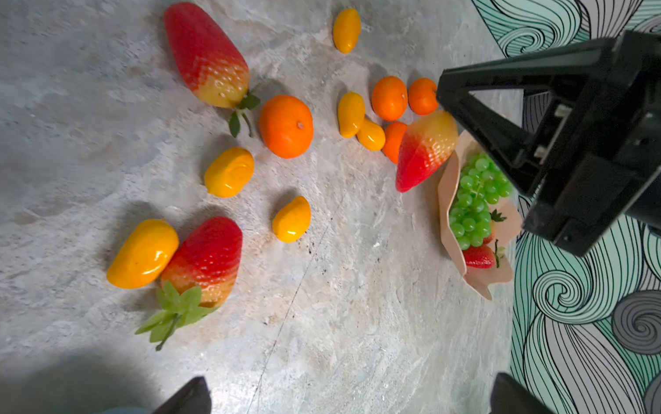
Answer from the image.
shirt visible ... NO
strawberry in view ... YES
